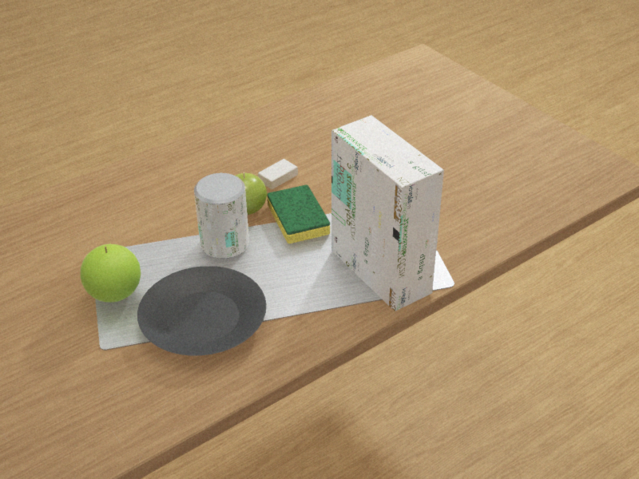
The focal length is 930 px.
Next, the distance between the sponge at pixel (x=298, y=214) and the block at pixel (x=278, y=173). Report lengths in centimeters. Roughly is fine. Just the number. 12
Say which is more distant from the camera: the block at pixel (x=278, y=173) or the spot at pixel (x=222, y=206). block at pixel (x=278, y=173)
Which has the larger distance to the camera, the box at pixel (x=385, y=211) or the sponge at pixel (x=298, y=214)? sponge
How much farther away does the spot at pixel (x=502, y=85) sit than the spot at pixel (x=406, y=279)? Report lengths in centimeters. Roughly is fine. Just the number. 185
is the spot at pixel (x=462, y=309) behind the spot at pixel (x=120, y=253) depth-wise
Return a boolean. True
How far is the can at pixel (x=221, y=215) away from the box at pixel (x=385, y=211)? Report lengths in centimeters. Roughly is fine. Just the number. 25
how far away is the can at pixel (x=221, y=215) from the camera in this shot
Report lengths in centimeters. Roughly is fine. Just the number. 134
